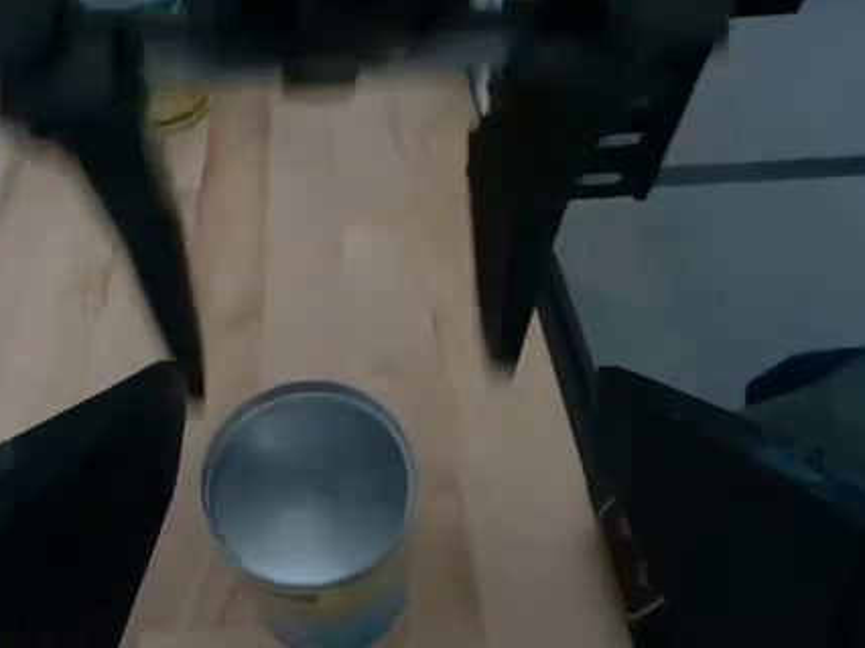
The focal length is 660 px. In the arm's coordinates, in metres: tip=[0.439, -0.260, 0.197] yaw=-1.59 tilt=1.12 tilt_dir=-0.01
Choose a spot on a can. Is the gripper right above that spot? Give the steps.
Can: pixel (309, 472)
Spot straight below the gripper: below the image
Gap right in the image: about -0.024 m
Gap up in the image: about 0.044 m
Image right, in the arm's axes = (cos(yaw), sin(yaw)) = (cos(-1.59), sin(-1.59)) = (-0.019, -1.000)
Image up, in the arm's axes = (-sin(yaw), cos(yaw)) = (1.000, -0.019)
Move = gap right * image right + gap up * image up = -0.024 * (-0.019, -1.000) + 0.044 * (1.000, -0.019) = (0.044, 0.023) m
New position = tip + move = (0.439, -0.260) + (0.044, 0.023) = (0.483, -0.237) m
Distance to move = sqrt(0.044^2 + 0.023^2) = 0.050 m
Lined up (within 0.02 m)? 0.050 >= 0.02, so no
